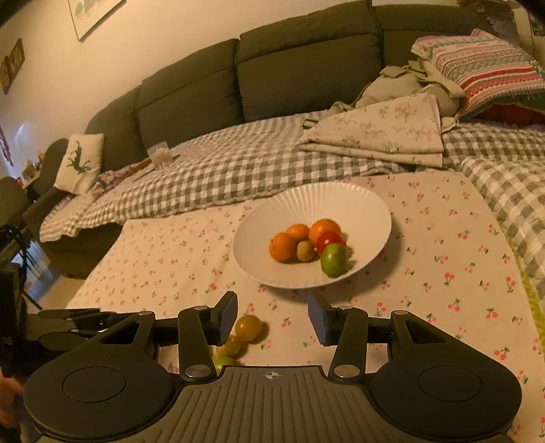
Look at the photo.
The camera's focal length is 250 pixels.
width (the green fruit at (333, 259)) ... 2.7 centimetres
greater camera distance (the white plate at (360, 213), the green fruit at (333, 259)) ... the white plate
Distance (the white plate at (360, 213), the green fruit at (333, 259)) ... 12.4 centimetres
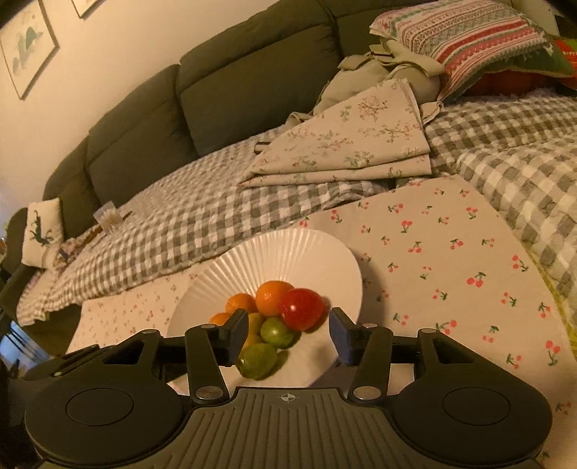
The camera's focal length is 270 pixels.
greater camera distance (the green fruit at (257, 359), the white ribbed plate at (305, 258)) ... the white ribbed plate
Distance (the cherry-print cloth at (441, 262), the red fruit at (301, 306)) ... 13.6 centimetres
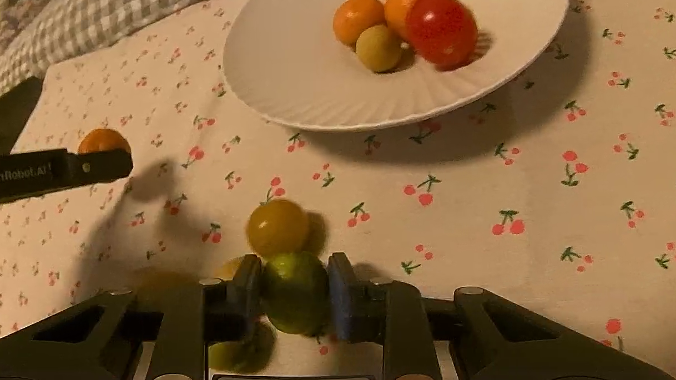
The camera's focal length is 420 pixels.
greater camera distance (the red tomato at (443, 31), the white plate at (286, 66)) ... the white plate
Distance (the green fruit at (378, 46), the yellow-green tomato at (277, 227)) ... 11.3 centimetres
